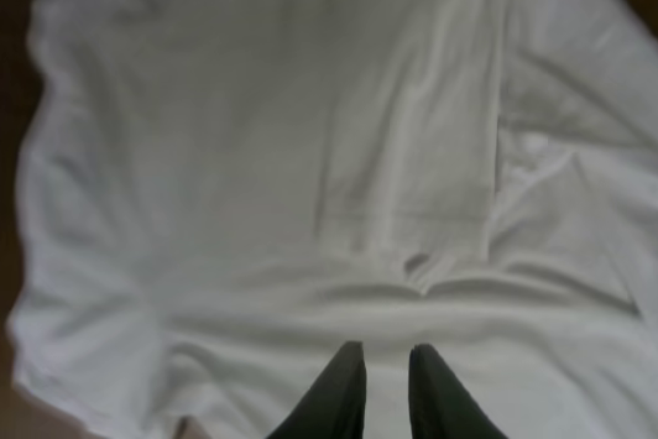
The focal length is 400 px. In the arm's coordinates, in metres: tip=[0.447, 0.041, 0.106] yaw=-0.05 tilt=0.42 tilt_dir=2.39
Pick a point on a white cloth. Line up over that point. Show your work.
White cloth: pixel (396, 171)
Spot straight below the gripper: (459, 250)
Gap right in the picture ≈ -0.034 m
Gap up in the picture ≈ 0.038 m
Picture right, in the arm's axes = (cos(yaw), sin(yaw)) = (cos(-0.05), sin(-0.05)) = (0.999, -0.050)
Picture up, in the arm's axes = (-sin(yaw), cos(yaw)) = (0.050, 0.999)
Move = gap right * picture right + gap up * picture up = -0.034 * (0.999, -0.050) + 0.038 * (0.050, 0.999) = (-0.032, 0.040) m
New position = tip + move = (0.447, 0.041) + (-0.032, 0.040) = (0.415, 0.081) m
Distance to move = sqrt((-0.032)^2 + 0.040^2) = 0.051 m
Lined up before the move (within 0.02 m)? 0.051 >= 0.02, so no
